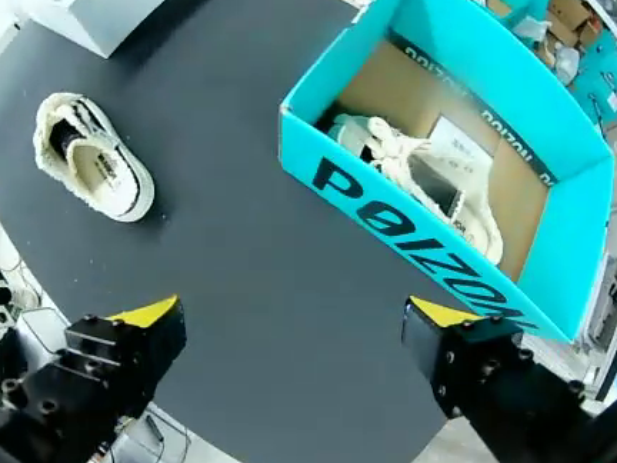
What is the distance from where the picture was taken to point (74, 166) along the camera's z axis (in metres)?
0.27

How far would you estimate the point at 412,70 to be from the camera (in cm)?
39.4

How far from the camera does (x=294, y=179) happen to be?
14.48 inches

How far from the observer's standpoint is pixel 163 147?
356mm

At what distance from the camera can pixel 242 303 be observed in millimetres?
351

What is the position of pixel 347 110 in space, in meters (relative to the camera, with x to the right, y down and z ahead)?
(0.054, -0.161, 0.379)

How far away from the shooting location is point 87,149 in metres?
0.29

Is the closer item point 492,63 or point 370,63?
point 492,63

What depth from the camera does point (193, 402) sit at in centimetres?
33.3

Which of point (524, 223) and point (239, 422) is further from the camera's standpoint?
point (524, 223)

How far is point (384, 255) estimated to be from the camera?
37.0 cm

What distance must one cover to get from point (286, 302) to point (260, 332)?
4.9 cm

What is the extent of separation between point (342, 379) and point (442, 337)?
1.019ft

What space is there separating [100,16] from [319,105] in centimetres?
37.3

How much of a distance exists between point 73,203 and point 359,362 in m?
0.45

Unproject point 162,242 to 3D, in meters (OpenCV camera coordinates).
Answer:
(-0.183, 0.017, 0.347)

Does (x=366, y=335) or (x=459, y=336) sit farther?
(x=366, y=335)

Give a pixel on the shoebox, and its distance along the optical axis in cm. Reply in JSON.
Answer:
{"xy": [409, 217], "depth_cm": 24.8}
